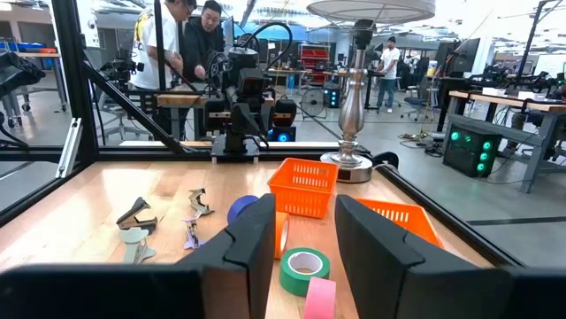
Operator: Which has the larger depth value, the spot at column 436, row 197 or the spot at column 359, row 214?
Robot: spot at column 436, row 197
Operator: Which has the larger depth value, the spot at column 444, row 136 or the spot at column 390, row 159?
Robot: spot at column 444, row 136
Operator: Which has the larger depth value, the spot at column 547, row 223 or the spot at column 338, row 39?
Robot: spot at column 338, row 39
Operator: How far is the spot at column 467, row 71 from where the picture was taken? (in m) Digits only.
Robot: 3.50
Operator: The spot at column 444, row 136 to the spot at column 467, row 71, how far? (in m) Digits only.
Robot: 0.83
